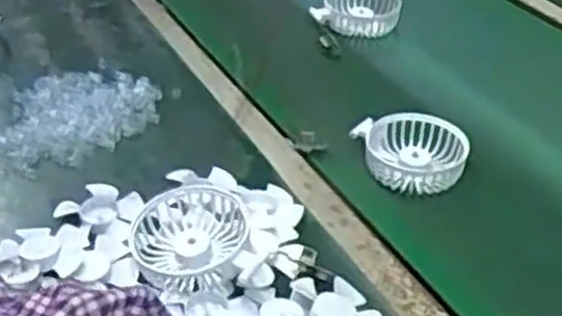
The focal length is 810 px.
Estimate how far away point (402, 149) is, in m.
0.714
